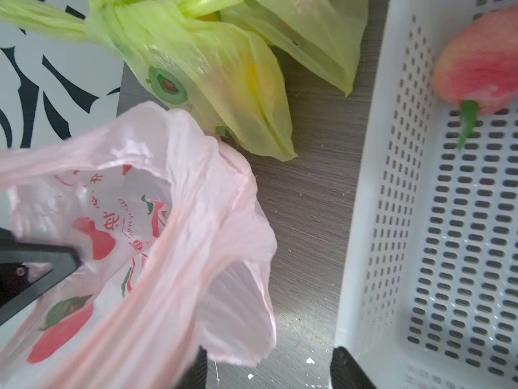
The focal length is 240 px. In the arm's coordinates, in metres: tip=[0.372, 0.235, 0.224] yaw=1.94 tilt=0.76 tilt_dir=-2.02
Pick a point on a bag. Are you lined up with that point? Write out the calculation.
Bag: pixel (192, 45)
Where the gripper would land if lowered straight down: (352, 299)
Offset right in the picture ≈ -0.120 m
Offset up in the picture ≈ 0.197 m
Picture right, in the arm's axes = (cos(yaw), sin(yaw)) = (cos(1.94), sin(1.94)) = (-0.361, 0.933)
Picture up, in the arm's axes = (-sin(yaw), cos(yaw)) = (-0.933, -0.361)
Move = offset right · picture right + offset up · picture up = -0.120 · (-0.361, 0.933) + 0.197 · (-0.933, -0.361) = (-0.140, -0.183) m
New position = tip + move = (0.372, 0.235) + (-0.140, -0.183) = (0.232, 0.052) m
Distance to move = √((-0.140)² + (-0.183)²) = 0.230 m
Lined up (within 0.02 m)? 0.230 ≥ 0.02, so no
